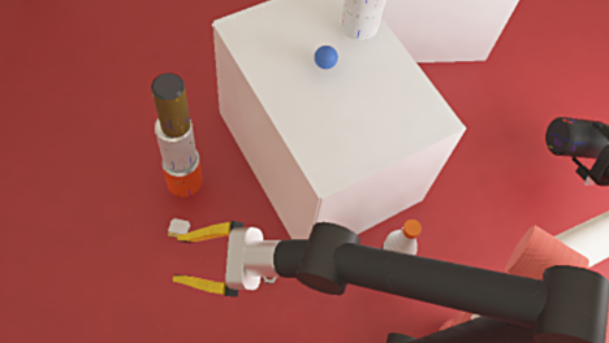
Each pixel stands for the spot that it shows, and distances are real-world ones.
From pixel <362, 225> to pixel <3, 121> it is 0.81 m.
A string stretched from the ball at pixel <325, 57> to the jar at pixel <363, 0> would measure 0.12 m.
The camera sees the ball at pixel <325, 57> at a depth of 1.08 m.
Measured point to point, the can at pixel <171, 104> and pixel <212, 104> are 0.41 m apart.
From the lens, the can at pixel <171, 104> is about 1.02 m away.
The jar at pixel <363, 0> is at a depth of 1.05 m.
